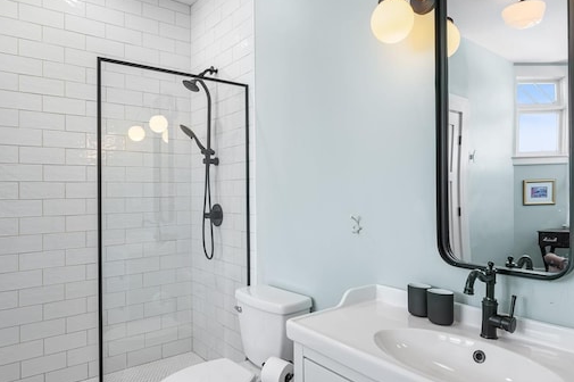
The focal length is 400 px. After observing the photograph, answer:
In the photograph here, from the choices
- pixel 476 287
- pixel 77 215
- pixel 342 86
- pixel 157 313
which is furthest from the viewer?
pixel 77 215

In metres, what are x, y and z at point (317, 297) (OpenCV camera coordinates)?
(0.15, 0.52, 1.97)

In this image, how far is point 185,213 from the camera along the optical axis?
2.27 metres

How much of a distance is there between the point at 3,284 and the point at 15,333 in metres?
0.32

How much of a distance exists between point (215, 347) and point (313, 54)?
5.89 ft

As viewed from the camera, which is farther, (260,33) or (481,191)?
(260,33)

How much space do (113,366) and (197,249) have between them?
724mm

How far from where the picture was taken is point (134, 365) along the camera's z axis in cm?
212

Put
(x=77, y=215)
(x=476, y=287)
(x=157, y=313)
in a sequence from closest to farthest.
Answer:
(x=476, y=287) < (x=157, y=313) < (x=77, y=215)

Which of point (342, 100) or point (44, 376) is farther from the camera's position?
point (44, 376)

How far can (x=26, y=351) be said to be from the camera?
251cm

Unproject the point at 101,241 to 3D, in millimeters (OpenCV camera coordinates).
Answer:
(-914, 249, 1980)

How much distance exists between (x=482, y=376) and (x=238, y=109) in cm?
190

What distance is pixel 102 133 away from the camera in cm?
198

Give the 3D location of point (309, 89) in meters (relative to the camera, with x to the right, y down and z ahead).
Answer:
(0.11, -0.51, 2.01)

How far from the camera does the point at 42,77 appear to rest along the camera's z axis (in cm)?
260

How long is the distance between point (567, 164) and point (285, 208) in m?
1.34

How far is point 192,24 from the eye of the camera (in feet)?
10.4

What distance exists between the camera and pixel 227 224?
2.47 m

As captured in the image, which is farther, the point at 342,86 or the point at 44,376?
the point at 44,376

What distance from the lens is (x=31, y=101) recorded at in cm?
257

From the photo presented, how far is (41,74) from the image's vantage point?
8.54 ft

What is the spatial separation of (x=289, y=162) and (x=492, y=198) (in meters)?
1.08
